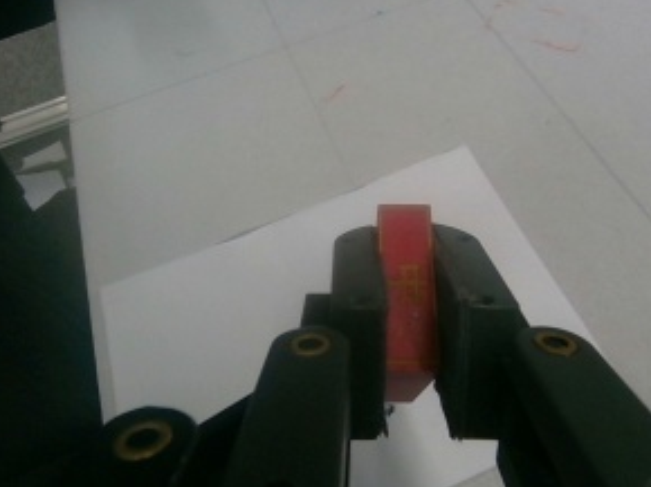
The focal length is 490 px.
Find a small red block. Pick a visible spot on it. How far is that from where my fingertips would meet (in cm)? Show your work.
Where the fingertips would meet: pixel (396, 268), depth ≈ 11.2 cm
Small red block: pixel (405, 297), depth ≈ 9.2 cm
Forward = object depth - fingertip depth = 9.2 - 11.2 = -2.0 cm
Right of the fingertips ≈ 0.0 cm
Down from the fingertips ≈ 0.4 cm
Distance = sqrt(forward^2 + right^2 + down^2) = sqrt((-2.0)^2 + 0.0^2 + 0.4^2) = 2.0 cm
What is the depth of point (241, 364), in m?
0.160
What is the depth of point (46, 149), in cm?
95.7
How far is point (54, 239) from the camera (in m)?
0.242
